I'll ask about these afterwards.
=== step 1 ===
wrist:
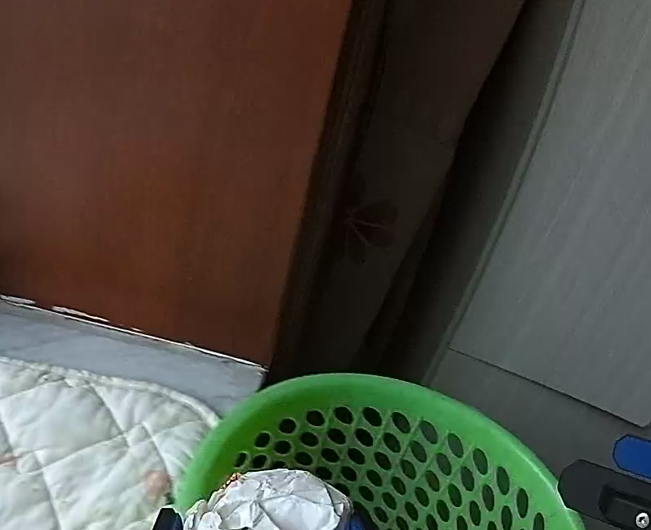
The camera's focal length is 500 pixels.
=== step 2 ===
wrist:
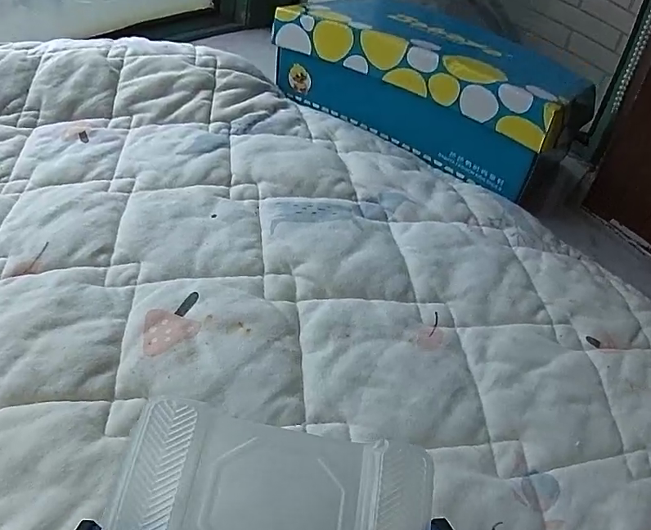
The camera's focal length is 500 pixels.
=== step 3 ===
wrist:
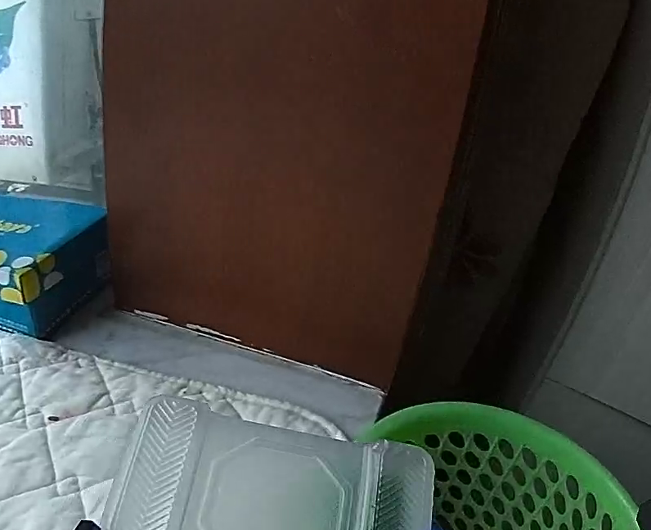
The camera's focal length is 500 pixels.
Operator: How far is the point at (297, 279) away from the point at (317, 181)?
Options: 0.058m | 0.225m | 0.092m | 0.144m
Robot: 0.092m
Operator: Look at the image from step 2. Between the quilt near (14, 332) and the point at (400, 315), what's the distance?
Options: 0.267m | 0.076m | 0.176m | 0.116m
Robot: 0.176m
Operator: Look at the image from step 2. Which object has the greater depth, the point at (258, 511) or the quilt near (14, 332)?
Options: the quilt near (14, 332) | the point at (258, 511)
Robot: the quilt near (14, 332)
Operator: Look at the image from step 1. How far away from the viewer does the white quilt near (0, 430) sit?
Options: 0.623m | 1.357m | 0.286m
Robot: 0.286m
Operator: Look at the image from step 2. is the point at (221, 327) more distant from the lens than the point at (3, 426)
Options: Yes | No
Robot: Yes
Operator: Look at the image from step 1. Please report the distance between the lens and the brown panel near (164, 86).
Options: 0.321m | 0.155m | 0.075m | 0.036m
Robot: 0.321m
